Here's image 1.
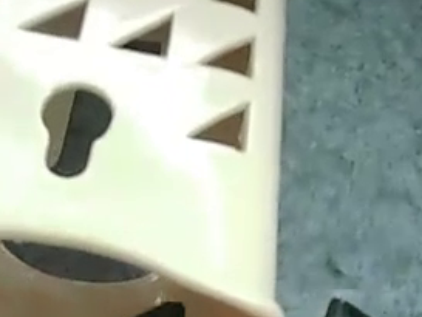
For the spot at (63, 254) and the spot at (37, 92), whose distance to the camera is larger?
the spot at (63, 254)
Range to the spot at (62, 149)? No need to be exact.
Maybe 21 cm.
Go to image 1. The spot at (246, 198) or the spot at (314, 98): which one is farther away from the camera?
It would be the spot at (314, 98).
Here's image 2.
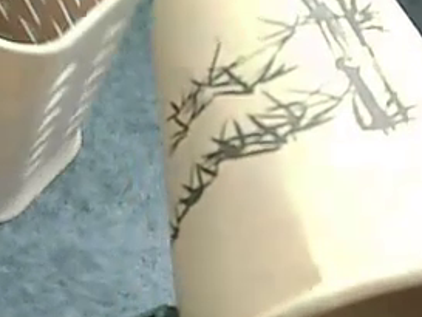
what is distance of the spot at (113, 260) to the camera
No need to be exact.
Maybe 34 cm.
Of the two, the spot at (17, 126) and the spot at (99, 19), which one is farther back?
The spot at (17, 126) lies farther out.
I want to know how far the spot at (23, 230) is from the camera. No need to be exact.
It's 33 cm away.
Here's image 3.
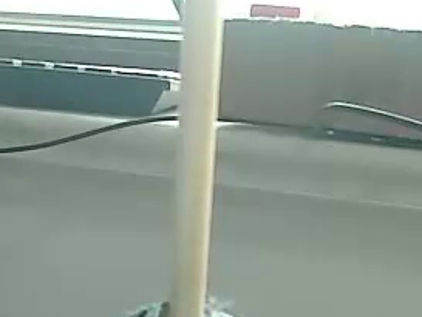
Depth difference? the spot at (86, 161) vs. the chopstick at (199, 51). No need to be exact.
The spot at (86, 161) is 30 cm farther back.
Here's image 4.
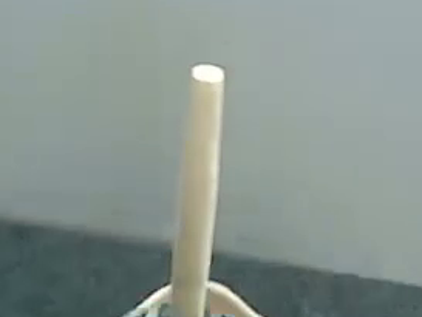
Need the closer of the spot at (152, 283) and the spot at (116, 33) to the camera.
The spot at (116, 33) sits closer.
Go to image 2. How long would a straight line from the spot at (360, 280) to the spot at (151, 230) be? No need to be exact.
approx 27 cm
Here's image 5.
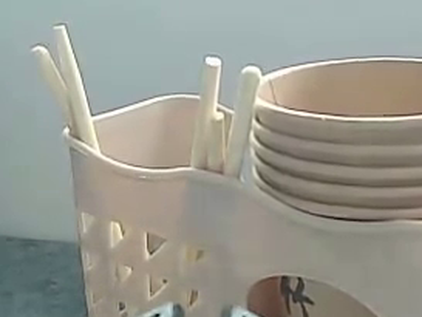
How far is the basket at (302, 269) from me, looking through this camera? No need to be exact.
That's 20 cm.
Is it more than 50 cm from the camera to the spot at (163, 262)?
no
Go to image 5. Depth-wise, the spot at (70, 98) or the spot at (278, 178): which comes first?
The spot at (278, 178).
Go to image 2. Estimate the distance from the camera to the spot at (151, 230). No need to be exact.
Roughly 36 cm from the viewpoint.
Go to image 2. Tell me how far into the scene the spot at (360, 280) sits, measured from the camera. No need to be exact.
9 cm from the camera.
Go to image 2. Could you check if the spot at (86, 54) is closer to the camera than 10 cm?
no
